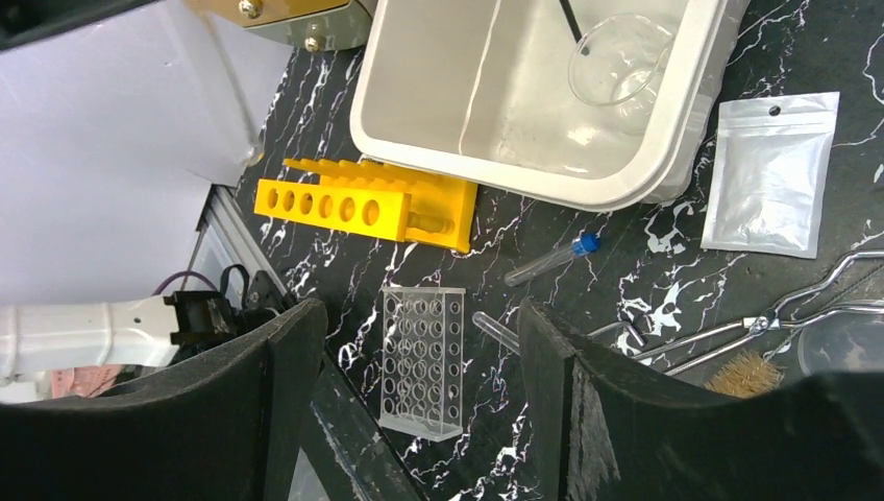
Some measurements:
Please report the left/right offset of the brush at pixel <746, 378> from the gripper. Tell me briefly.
Something like 19.3 cm right.
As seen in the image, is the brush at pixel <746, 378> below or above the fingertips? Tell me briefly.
The brush at pixel <746, 378> appears below the fingertips in the image.
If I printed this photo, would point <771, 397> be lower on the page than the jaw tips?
Yes.
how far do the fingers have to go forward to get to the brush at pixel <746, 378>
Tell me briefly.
3.2 cm or so.
